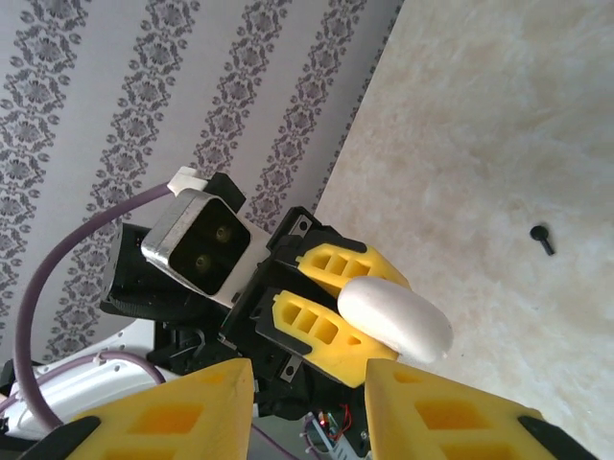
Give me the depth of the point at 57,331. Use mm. 665 millimeters.
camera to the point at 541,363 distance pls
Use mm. 351 millimeters.
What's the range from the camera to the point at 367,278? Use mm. 157 millimeters.
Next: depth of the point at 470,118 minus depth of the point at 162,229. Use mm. 304 millimeters.
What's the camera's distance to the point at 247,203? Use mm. 740 millimeters.
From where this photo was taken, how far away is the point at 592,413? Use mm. 312 millimeters.
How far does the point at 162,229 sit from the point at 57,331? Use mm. 639 millimeters.
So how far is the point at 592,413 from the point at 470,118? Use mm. 346 millimeters.
